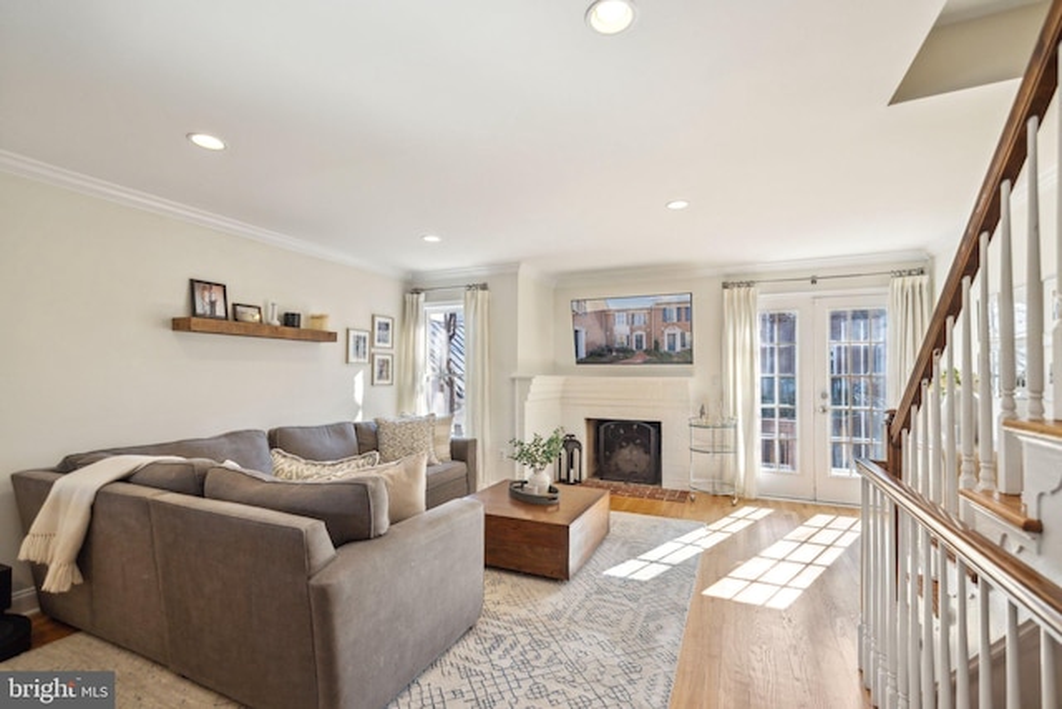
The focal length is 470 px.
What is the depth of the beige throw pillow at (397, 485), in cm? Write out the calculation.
Opposite edges: (367, 475), (425, 452)
True size ≈ 27.5 cm
Size in the image = √((425 - 367)² + (475 - 452)²) = 62 px
Depth = focal length × true size / size in the image = 470 × 27.5 / 62 = 208.5 cm
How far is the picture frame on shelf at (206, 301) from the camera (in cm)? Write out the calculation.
Opposite edges: (208, 280), (208, 318)
True size ≈ 27.2 cm
Size in the image = 318 - 280 = 38 px
Depth = focal length × true size / size in the image = 470 × 27.2 / 38 = 336.4 cm
